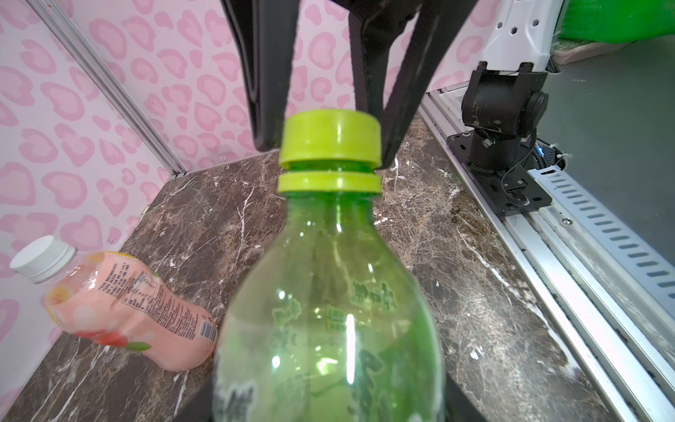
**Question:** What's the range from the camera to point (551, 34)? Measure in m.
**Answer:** about 0.262 m

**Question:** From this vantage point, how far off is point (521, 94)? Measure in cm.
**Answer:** about 27.8 cm

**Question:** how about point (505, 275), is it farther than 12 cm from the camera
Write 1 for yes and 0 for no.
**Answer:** 1

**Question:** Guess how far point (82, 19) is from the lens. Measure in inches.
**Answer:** about 20.3 in

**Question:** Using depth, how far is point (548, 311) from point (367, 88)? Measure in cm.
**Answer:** about 30.2 cm

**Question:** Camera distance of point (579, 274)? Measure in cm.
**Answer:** about 26.4 cm

